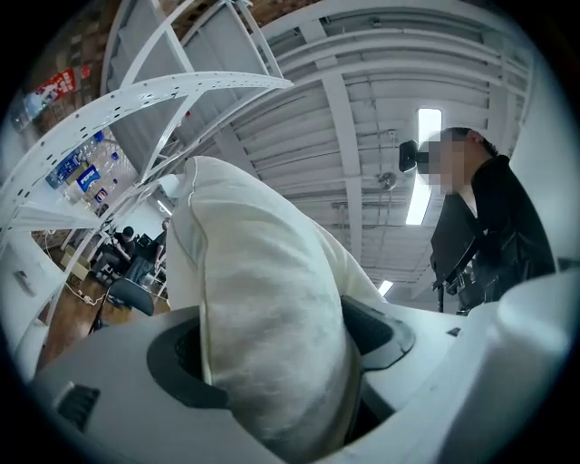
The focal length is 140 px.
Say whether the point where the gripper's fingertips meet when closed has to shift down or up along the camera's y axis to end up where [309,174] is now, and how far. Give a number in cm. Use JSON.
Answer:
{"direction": "up", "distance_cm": 90.5}

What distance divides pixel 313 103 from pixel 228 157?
134.8 centimetres

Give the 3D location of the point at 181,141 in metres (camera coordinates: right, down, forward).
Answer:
(-0.890, -0.728, 0.827)

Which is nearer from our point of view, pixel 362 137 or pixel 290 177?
pixel 362 137

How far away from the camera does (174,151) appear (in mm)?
1860

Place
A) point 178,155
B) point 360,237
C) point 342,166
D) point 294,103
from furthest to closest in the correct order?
1. point 360,237
2. point 342,166
3. point 294,103
4. point 178,155

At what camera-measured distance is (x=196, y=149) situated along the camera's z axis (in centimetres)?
221.4

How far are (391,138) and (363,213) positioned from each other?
4.007 ft

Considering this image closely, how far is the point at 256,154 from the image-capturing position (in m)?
1.984

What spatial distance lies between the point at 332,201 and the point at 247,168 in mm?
1509

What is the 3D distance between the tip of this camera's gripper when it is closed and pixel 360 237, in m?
2.298

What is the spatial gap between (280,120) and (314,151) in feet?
2.006

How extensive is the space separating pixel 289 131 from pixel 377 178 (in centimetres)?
124.3

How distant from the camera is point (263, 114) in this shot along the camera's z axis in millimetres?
1477

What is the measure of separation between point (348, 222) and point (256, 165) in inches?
75.95

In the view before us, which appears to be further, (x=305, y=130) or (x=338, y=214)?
(x=338, y=214)

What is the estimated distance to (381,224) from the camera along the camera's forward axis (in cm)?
213.9

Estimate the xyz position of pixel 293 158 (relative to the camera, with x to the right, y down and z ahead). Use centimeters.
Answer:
(4.4, -105.6, 185.8)

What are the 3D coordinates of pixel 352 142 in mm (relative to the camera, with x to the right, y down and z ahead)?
(614, -859, 1135)

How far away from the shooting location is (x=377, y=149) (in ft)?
4.452

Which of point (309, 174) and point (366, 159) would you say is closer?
point (366, 159)

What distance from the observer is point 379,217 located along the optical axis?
2055 millimetres

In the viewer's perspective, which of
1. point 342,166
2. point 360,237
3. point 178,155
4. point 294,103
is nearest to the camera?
point 178,155

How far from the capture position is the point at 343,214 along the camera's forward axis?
2325 millimetres

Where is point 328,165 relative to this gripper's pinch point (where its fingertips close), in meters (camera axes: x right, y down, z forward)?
(0.527, -0.961, 1.655)

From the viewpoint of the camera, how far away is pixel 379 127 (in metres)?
1.156

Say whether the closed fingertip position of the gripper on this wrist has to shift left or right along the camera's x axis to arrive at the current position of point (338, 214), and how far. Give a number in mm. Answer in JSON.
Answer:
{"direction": "right", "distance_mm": 857}
